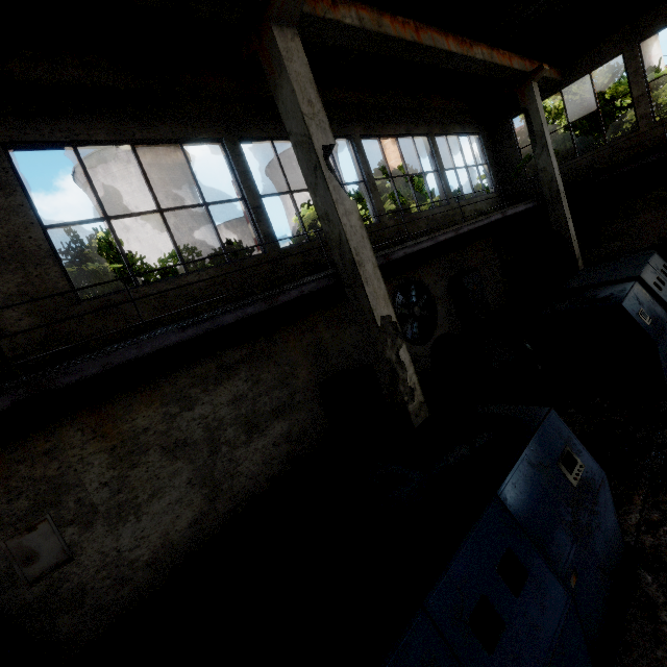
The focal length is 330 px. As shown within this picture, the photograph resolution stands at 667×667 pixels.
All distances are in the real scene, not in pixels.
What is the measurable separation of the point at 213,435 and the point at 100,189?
82.7 meters

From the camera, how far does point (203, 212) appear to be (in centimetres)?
7875

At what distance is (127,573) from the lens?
5496mm

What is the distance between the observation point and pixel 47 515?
4.97 metres

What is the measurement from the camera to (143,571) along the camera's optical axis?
5629mm

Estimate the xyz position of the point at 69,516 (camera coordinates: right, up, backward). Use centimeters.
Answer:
(-407, -282, -513)

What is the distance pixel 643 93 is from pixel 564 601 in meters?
16.0

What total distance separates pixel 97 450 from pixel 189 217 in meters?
77.9

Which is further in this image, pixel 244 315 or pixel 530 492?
pixel 244 315

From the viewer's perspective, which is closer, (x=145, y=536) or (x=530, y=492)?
(x=530, y=492)

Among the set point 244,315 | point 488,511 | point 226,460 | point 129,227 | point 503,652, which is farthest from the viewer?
point 129,227

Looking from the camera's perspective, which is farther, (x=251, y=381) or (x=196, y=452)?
(x=251, y=381)

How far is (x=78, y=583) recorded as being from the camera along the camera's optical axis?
5.12 m

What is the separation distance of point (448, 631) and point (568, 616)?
3.57ft

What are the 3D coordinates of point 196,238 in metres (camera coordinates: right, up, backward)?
(-29.90, 20.80, -72.75)

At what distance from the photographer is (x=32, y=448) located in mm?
4965

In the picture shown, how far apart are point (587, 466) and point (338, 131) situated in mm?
9585

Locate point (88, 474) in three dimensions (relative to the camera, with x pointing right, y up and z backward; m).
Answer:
(-3.92, -2.25, -5.32)

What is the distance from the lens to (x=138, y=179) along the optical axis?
67.9 meters

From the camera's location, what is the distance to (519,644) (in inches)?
85.0

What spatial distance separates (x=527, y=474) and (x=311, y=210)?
55.6 feet

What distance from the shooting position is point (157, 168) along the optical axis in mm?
69688

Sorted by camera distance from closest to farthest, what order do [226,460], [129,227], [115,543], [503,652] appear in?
[503,652]
[115,543]
[226,460]
[129,227]
